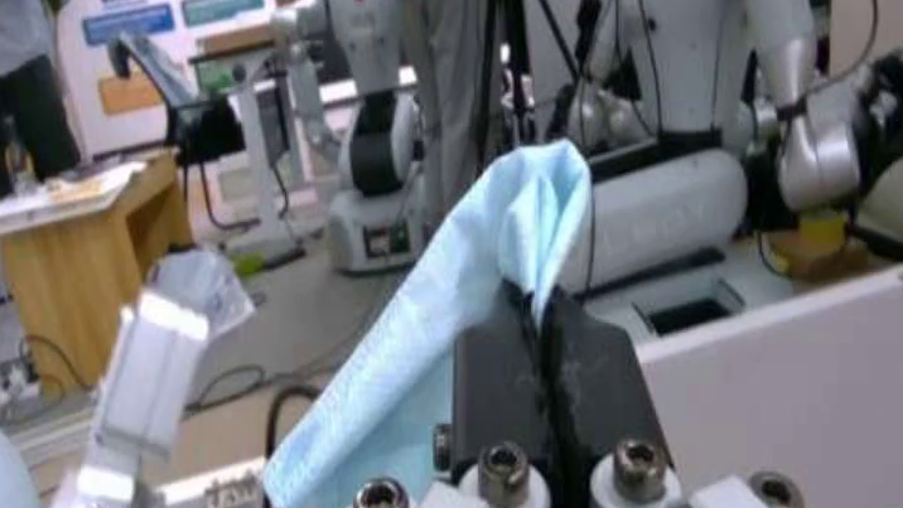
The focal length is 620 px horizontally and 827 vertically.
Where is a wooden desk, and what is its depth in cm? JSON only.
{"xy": [90, 238], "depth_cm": 171.3}
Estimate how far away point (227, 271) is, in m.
2.09
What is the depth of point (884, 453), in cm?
66.6
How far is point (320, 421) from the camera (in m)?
0.14
